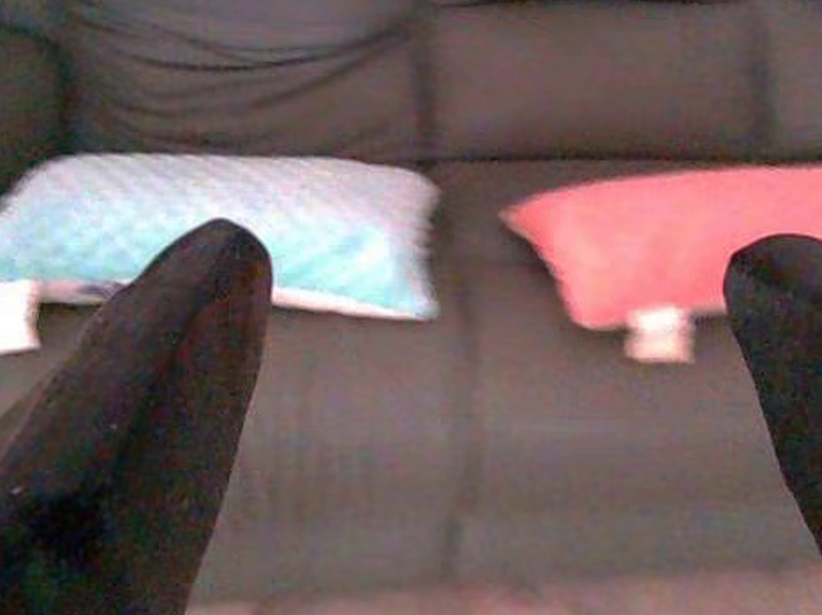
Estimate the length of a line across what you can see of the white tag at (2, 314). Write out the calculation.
Actual size ≈ 5.9 cm
Edge pixels: (2, 283), (4, 353)
Apparent size = sqrt((4 - 2)^2 + (353 - 283)^2) = 70 px
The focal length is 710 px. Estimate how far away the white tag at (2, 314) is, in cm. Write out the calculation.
Depth = focal length * actual size / apparent size = 710 * 5.9 / 70 = 59.8 cm
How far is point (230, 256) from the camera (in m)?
0.09
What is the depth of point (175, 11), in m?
0.91
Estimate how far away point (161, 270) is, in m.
0.08
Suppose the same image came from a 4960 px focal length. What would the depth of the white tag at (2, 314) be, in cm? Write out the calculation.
Depth = focal length * actual size / apparent size = 4960 * 5.9 / 70 = 418.1 cm
